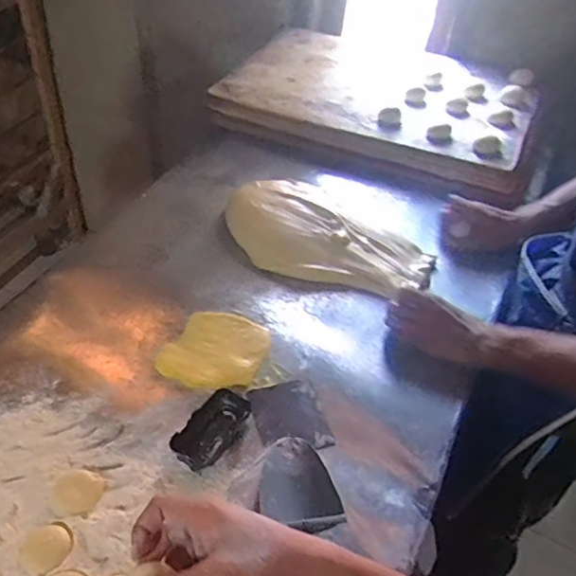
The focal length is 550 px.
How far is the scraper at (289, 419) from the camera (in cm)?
68.6
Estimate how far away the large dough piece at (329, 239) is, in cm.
89.7
